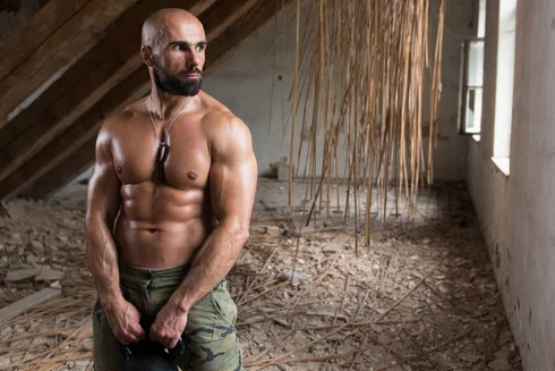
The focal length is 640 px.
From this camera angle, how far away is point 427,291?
3.70 metres

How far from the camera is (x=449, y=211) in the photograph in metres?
5.83

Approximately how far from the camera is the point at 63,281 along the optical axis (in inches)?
150

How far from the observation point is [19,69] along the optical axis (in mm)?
2923

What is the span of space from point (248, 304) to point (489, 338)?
1.26 m

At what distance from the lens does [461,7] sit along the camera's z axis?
7.23 m

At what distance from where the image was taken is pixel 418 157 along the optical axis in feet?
6.39

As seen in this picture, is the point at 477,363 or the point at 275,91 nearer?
the point at 477,363

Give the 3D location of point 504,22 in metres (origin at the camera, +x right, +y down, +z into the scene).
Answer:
(1.45, -1.04, 4.10)

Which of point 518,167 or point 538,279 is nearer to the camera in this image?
point 538,279

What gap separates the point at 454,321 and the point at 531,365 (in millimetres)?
749

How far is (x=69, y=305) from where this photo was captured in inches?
135

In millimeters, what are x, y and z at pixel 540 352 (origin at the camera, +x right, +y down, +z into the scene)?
(948, 600, 2318)

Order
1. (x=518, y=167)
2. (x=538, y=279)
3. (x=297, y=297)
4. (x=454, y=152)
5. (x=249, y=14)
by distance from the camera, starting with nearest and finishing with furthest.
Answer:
(x=538, y=279) → (x=518, y=167) → (x=297, y=297) → (x=249, y=14) → (x=454, y=152)

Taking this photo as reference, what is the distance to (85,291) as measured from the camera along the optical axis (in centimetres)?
367

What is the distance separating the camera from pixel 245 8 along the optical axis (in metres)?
4.31

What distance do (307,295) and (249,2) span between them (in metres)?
1.96

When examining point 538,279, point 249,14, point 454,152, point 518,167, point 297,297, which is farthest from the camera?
point 454,152

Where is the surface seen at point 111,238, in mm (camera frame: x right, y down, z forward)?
(-424, 136, 1631)

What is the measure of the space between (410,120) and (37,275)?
2.72 metres

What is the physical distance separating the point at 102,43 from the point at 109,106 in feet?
2.89

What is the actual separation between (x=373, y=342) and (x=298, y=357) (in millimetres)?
386
